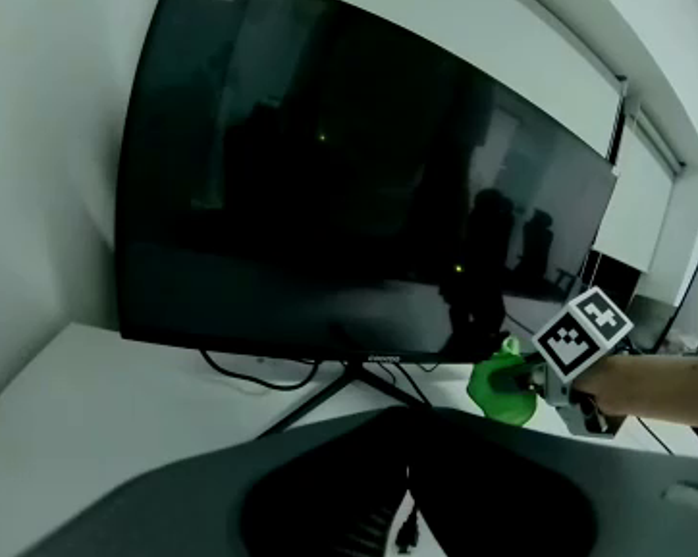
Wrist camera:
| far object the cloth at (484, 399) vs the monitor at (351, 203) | The cloth. |
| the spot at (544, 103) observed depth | 24.3 inches. |
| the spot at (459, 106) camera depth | 10.1 inches. |
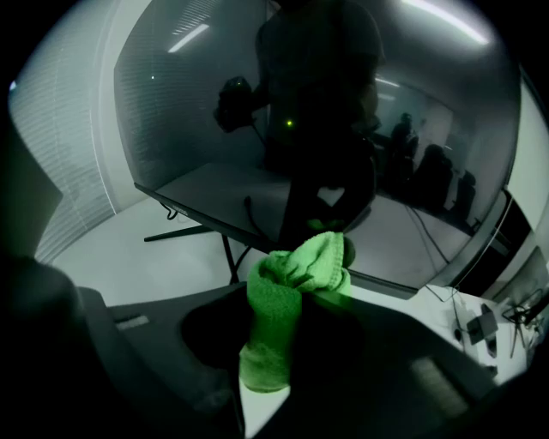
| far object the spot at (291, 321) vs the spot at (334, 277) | The spot at (334, 277). |
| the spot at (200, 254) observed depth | 9.0 inches. |
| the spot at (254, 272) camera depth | 3.3 inches. |
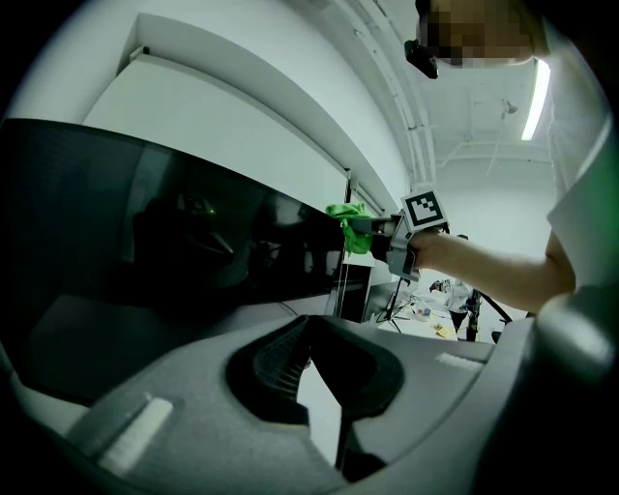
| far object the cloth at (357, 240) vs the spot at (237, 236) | The cloth at (357, 240). |
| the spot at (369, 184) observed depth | 43.4 inches. |
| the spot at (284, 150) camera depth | 23.3 inches. |
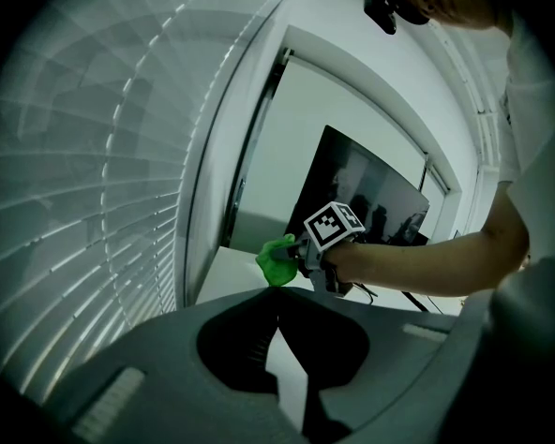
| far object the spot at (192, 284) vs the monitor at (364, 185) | The monitor at (364, 185). |
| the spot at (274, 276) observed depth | 12.8 inches. |
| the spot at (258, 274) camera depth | 17.5 inches. |
